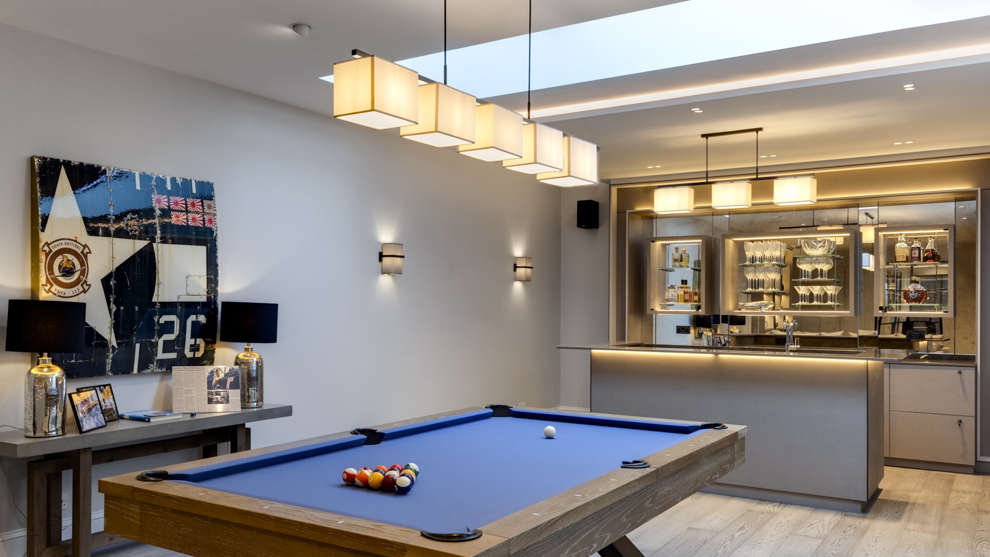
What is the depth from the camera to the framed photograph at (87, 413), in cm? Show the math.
Edge pixels: (80, 389), (92, 430)
True size parallel to the image plane ≈ 21.3 cm
Apparent size = √((92 − 80)² + (430 − 389)²) = 43 px
Focal length ≈ 800 px
Depth = focal length × true size ÷ apparent size = 800 × 21.3 ÷ 43 = 396.3 cm
